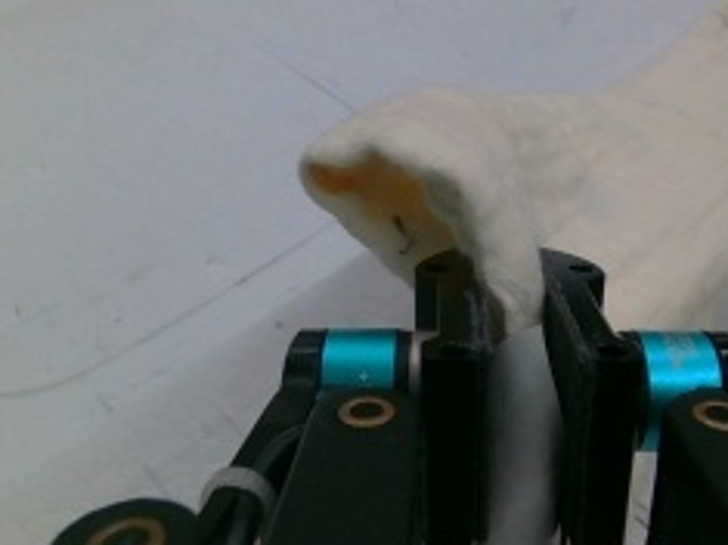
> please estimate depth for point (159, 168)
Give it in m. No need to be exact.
Roughly 0.22 m
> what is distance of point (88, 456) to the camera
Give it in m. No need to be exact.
Roughly 0.15 m
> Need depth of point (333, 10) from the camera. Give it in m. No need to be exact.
Roughly 0.29 m
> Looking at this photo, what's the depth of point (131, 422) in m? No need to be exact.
Roughly 0.16 m
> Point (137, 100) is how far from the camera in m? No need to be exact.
Roughly 0.24 m
